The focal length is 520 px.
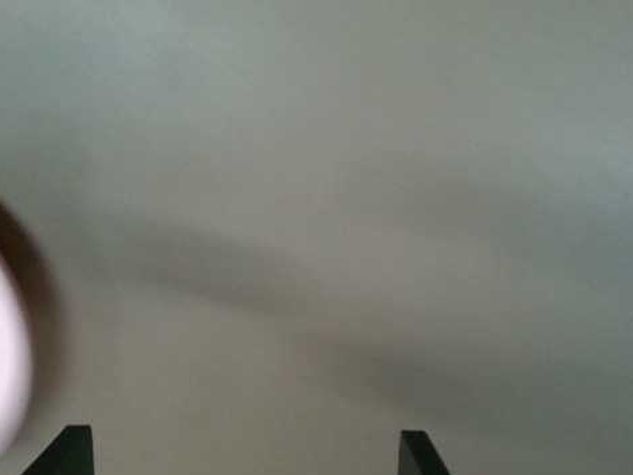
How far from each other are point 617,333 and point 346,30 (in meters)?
0.195

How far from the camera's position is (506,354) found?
26.8 centimetres

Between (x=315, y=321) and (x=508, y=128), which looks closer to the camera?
(x=508, y=128)

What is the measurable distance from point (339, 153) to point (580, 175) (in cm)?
11.0

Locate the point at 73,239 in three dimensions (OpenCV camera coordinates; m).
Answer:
(-0.133, 0.001, 0.275)

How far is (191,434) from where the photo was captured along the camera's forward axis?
293mm

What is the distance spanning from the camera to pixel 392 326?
0.270 metres

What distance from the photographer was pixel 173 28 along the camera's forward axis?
0.250 meters

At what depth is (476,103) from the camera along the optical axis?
0.246m

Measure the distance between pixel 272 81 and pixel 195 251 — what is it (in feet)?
0.311

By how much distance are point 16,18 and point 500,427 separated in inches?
12.85

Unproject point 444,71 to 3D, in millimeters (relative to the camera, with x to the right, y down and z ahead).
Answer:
(58, -75, 244)

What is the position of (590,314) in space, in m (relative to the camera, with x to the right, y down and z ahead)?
(0.133, 0.038, 0.260)

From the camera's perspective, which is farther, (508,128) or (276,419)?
(276,419)

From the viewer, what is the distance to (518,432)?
276 millimetres

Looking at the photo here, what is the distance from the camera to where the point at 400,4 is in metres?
0.241

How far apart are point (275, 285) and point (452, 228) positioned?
0.093 meters

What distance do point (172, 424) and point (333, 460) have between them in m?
0.095

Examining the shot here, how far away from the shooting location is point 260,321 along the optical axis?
276 millimetres

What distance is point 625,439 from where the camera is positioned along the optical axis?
27.1 centimetres

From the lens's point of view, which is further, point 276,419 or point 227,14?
point 276,419
